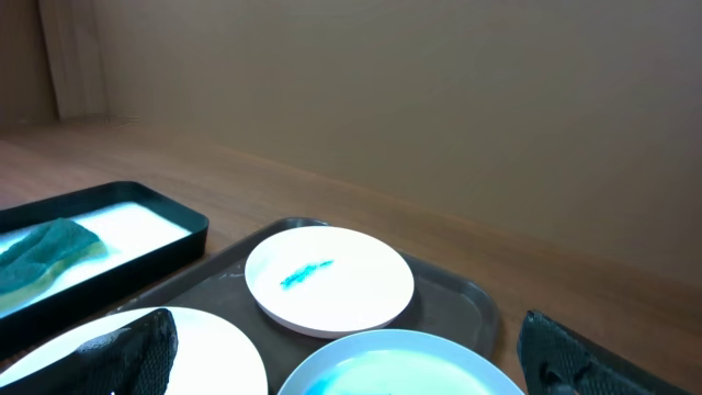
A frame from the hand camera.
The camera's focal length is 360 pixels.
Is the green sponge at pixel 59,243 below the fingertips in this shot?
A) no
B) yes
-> A
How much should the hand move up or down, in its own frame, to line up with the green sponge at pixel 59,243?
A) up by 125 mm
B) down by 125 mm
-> B
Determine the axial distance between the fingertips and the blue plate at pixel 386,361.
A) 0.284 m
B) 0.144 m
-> B
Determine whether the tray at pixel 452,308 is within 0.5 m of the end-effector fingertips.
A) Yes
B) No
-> A
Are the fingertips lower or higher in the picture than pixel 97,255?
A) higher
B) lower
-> B
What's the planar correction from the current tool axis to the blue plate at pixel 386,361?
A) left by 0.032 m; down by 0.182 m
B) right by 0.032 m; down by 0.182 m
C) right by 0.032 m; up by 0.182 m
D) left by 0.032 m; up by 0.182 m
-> B
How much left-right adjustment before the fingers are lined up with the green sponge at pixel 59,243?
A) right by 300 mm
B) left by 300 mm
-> B
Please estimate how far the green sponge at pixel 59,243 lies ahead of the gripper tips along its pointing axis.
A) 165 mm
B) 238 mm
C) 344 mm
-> B
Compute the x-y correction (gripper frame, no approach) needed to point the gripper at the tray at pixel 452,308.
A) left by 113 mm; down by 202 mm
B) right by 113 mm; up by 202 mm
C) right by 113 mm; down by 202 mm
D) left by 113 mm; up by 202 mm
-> C
